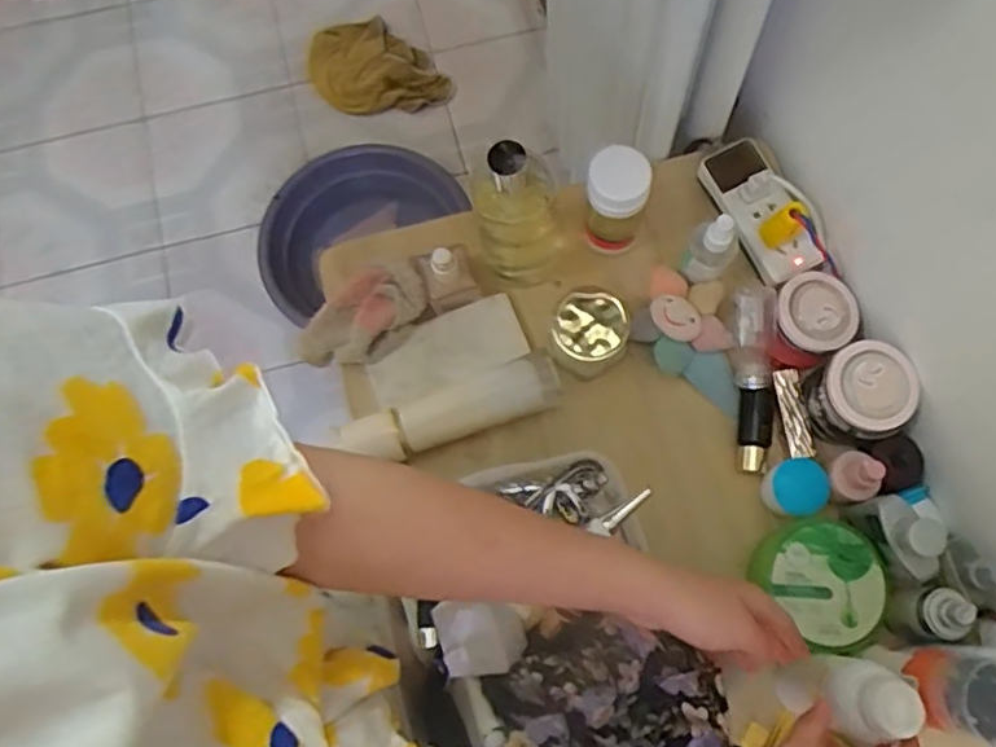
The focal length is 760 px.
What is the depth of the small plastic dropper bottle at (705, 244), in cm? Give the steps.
Edges: (733, 218), (689, 281)
Physical span ≈ 6.5 cm
Apparent span = sqrt((733 - 689)^2 + (281 - 218)^2) = 77 px
Distance = focal length * physical span / apparent span = 760 * 6.5 / 77 = 64.2 cm
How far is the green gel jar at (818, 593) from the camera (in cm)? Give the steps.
Edges: (768, 534), (868, 645)
Physical span ≈ 12.0 cm
Apparent span = sqrt((868 - 768)^2 + (645 - 534)^2) = 149 px
Distance = focal length * physical span / apparent span = 760 * 12.0 / 149 = 61.2 cm
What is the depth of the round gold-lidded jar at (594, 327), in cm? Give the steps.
Edges: (589, 288), (589, 378)
Physical span ≈ 7.7 cm
Apparent span = 378 - 288 = 90 px
Distance = focal length * physical span / apparent span = 760 * 7.7 / 90 = 65.0 cm
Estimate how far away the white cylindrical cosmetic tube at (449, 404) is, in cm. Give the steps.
Edges: (337, 448), (554, 365)
Physical span ≈ 19.6 cm
Apparent span = sqrt((554 - 337)^2 + (448 - 365)^2) = 232 px
Distance = focal length * physical span / apparent span = 760 * 19.6 / 232 = 64.2 cm
